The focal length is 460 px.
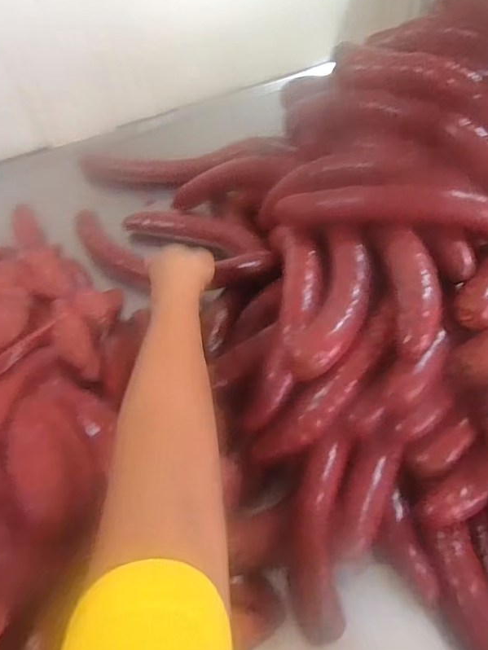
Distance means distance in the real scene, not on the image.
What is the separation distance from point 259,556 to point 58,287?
0.397 metres

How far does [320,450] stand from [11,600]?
0.246 meters

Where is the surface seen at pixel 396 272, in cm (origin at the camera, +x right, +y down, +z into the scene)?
(13.3, -4.7, 39.4)

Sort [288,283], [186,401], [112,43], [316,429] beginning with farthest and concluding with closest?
[112,43], [288,283], [316,429], [186,401]

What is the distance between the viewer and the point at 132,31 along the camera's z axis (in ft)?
7.475

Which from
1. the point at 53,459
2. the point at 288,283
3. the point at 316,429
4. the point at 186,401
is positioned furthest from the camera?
the point at 288,283

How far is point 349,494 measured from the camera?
38.1 cm

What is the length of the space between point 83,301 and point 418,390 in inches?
14.57

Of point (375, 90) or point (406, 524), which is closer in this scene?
point (406, 524)

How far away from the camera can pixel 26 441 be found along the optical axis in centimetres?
35.6

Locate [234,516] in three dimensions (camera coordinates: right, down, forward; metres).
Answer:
(-0.009, 0.171, 0.420)

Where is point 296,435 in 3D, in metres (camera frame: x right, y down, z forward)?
(0.045, 0.094, 0.399)

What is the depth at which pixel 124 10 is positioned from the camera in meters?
2.197

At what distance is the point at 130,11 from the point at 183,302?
2467mm

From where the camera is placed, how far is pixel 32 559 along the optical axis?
1.088 ft

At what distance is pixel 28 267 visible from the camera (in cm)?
58.7

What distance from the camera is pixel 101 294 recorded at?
1.824 ft

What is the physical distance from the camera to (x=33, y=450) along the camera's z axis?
1.164 ft

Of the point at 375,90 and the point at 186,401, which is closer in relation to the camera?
the point at 186,401

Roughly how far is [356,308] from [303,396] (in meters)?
0.091

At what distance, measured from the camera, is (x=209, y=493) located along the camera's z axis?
0.908ft

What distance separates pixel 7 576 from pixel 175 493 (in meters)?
0.148

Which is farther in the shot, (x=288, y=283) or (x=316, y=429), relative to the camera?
(x=288, y=283)
